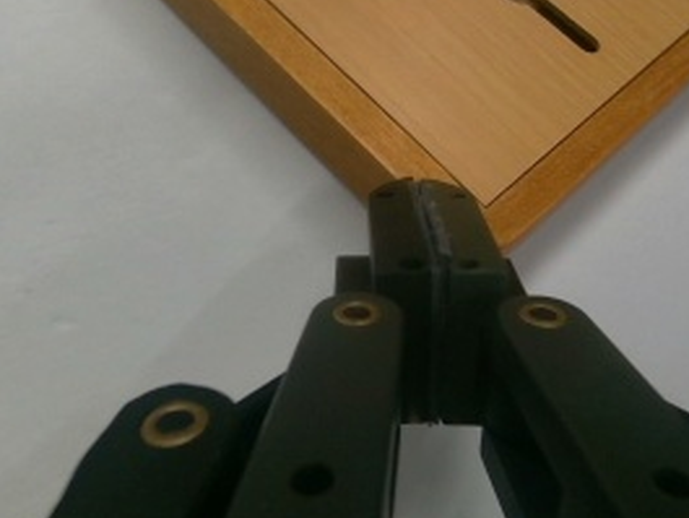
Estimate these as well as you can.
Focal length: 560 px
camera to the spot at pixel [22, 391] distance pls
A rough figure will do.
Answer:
roughly 107 mm
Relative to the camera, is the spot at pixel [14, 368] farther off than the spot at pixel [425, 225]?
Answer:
yes
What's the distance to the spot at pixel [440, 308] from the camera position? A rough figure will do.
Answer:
roughly 78 mm
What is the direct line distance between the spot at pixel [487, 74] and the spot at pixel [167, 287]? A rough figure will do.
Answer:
roughly 79 mm
